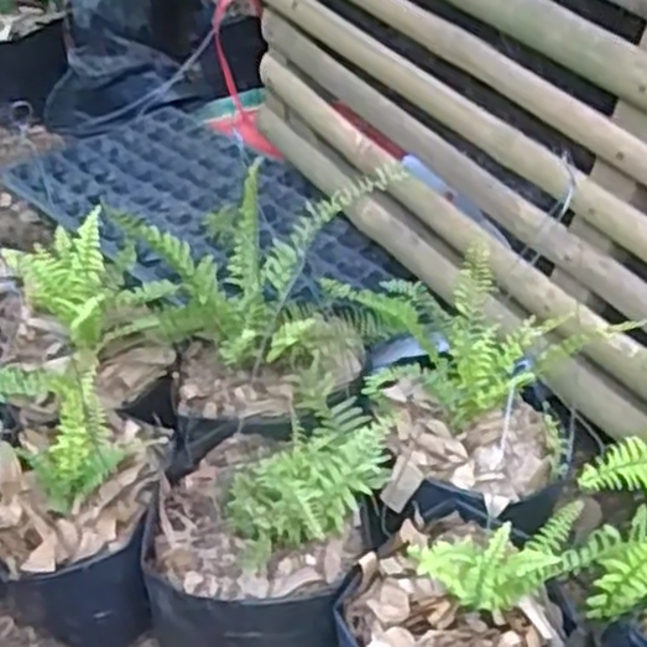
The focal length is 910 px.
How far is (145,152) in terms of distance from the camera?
4.040ft

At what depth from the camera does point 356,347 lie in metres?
0.767

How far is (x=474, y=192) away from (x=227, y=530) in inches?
15.48

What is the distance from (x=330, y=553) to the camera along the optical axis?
62.4 centimetres

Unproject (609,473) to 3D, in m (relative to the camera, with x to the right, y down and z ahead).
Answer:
(0.170, 0.089, 0.538)

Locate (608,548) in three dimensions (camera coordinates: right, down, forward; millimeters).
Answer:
(190, 151, 603)

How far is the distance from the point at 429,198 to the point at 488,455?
316 millimetres

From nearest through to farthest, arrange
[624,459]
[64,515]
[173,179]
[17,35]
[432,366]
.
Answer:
[624,459] < [64,515] < [432,366] < [173,179] < [17,35]

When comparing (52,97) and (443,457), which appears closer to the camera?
(443,457)

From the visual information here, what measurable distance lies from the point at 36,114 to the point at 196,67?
23.9 cm

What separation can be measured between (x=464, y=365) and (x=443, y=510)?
0.121 meters

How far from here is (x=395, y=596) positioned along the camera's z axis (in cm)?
60.0

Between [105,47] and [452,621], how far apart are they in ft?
3.421

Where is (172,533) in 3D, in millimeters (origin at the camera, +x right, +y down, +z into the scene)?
(-108, 150, 645)

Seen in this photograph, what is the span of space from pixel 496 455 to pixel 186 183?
625 millimetres

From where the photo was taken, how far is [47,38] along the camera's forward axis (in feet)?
4.319

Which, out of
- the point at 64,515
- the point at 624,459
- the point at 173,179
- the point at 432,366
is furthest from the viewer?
the point at 173,179

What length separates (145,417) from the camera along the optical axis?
720 mm

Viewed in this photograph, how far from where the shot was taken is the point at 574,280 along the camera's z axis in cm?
79.2

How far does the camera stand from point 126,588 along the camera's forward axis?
64.2 cm

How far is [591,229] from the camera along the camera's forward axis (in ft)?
2.469

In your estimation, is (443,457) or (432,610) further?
(443,457)
